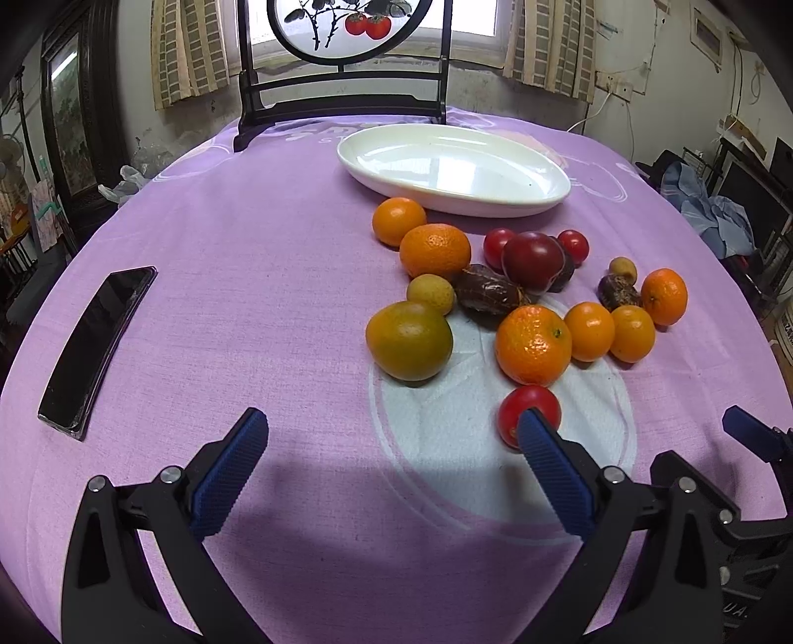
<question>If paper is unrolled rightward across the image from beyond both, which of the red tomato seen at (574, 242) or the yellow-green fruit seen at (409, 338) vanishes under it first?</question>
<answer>The yellow-green fruit</answer>
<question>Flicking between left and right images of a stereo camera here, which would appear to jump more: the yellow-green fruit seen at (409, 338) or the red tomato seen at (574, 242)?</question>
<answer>The yellow-green fruit</answer>
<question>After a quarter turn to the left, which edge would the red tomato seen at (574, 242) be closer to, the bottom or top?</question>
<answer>Top</answer>
